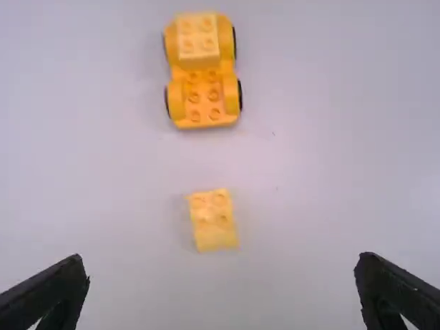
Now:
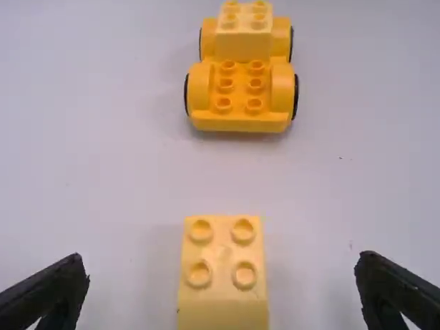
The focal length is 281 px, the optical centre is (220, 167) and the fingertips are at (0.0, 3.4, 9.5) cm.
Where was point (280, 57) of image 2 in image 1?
[227, 61]
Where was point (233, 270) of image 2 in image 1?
[217, 220]
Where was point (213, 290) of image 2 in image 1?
[210, 230]
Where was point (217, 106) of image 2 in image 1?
[191, 117]
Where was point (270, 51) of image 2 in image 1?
[220, 59]
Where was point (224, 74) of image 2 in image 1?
[190, 85]
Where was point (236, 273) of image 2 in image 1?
[219, 221]
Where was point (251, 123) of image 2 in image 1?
[215, 124]
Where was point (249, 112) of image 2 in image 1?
[212, 118]
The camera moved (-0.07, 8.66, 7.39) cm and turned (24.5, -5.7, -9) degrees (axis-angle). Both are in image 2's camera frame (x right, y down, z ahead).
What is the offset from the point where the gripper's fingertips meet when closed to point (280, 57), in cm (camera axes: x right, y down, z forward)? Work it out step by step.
Match in image 1: (227, 61)
Lens distortion: small
Corrected for the turn = (227, 61) rotated by (-24.5, 5.7, 9) degrees = (261, 189)
Shift in y = 189 − 57 = 132 px
Pixels from centre = 189 − 167 = 22 px
Depth = (focal length × move down − pixels from centre × move ahead) / shift = (281 × 8.66 − 22 × 7.39) / 132 = (2433.46 − 162.58) / 132 = 2270.88 / 132 = 17.2 cm
Right of the camera = (x − centre x) × depth / focal length = (280 − 220) × 17.2 / 281 = 3.7 cm
Down from the camera = (y − centre y) × depth / focal length = (57 − 167) × 17.2 / 281 = -6.7 cm
From the fingertips = (right, down, depth) − fingertips = (3.7, -6.7, 17.2) − (0.0, 3.4, 9.5) = (3.7, -10.1, 7.7) cm
Between the fingers? no
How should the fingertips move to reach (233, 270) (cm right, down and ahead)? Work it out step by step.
Match in image 1: (217, 220)
Lens distortion: small
Corrected for the turn = (217, 220) rotated by (-24.5, 5.7, 9) degrees = (227, 366)
Shift in y = 366 − 270 = 96 px
Pixels from centre = 366 − 167 = 199 px
Depth = (focal length × move down − pixels from centre × move ahead) / shift = (281 × 8.66 − 199 × 7.39) / 96 = (2433.46 − 1470.61) / 96 = 962.85 / 96 = 10.0 cm
Right of the camera = (x − centre x) × depth / focal length = (233 − 220) × 10.0 / 281 = 0.5 cm
Down from the camera = (y − centre y) × depth / focal length = (270 − 167) × 10.0 / 281 = 3.7 cm
From the fingertips = (right, down, depth) − fingertips = (0.5, 3.7, 10.0) − (0.0, 3.4, 9.5) = (0.5, 0.3, 0.5) cm
Between the fingers? yes
